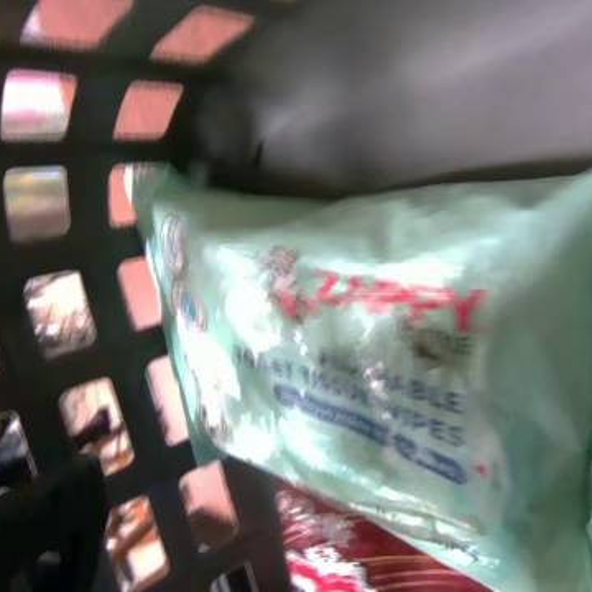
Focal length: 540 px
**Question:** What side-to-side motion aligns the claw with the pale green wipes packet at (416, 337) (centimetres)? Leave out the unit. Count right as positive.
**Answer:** 1.1

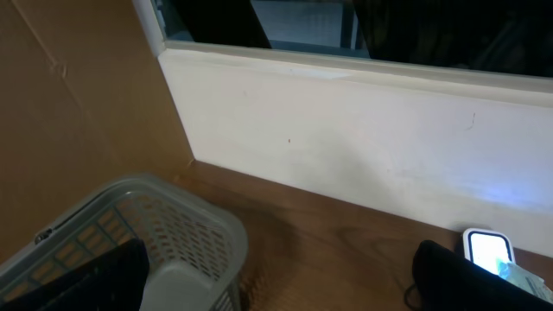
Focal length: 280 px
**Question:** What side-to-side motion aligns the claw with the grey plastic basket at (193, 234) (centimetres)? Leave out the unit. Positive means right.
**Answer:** -15.4

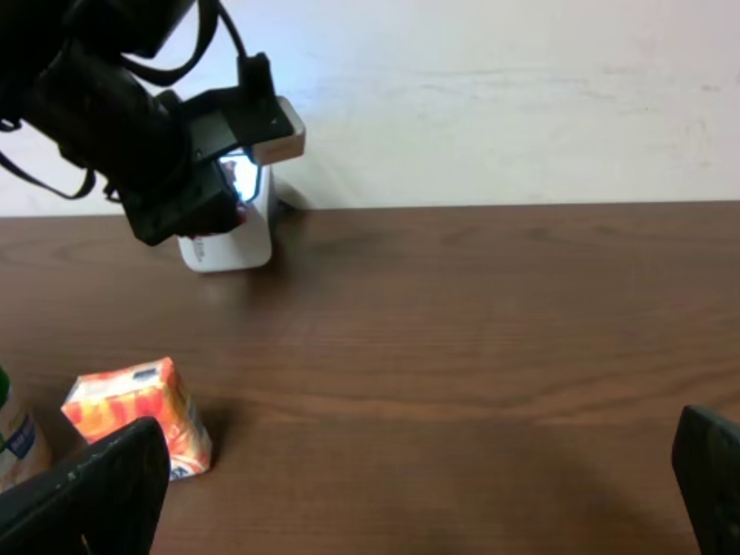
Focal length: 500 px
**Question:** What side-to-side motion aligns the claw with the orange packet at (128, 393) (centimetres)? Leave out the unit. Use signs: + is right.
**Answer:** -14.6

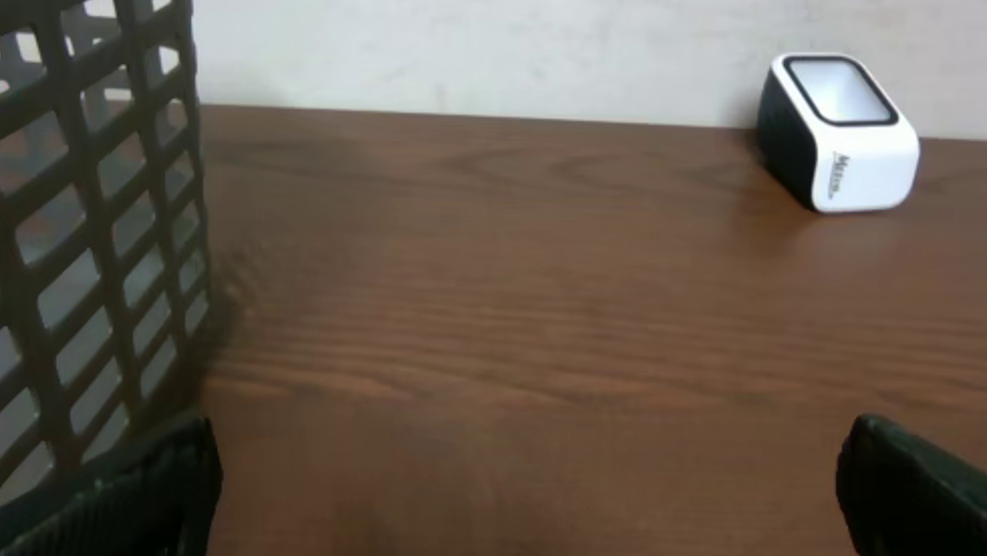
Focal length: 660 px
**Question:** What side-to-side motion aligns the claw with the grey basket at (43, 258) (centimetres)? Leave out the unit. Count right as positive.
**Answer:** -13.3

